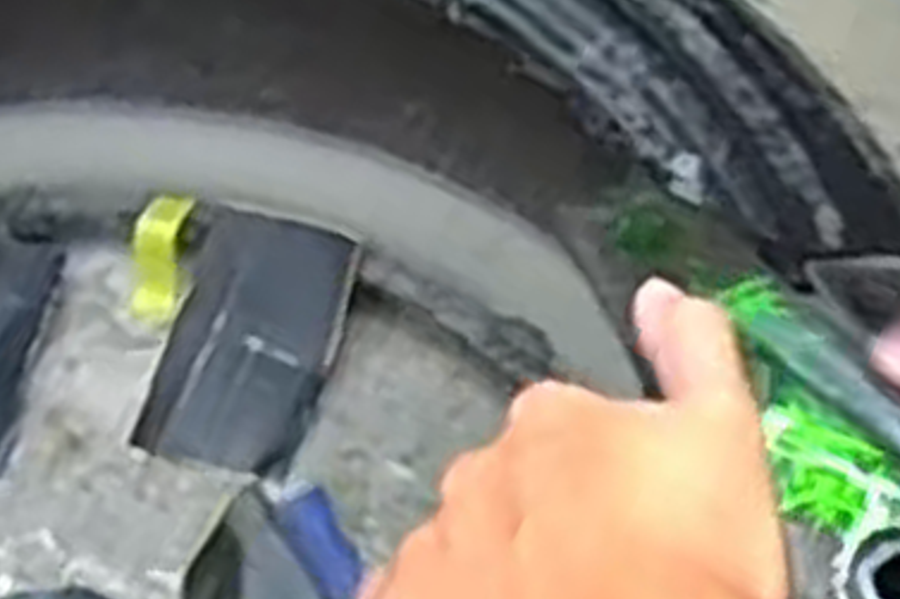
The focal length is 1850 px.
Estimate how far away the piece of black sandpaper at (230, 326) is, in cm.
82.5
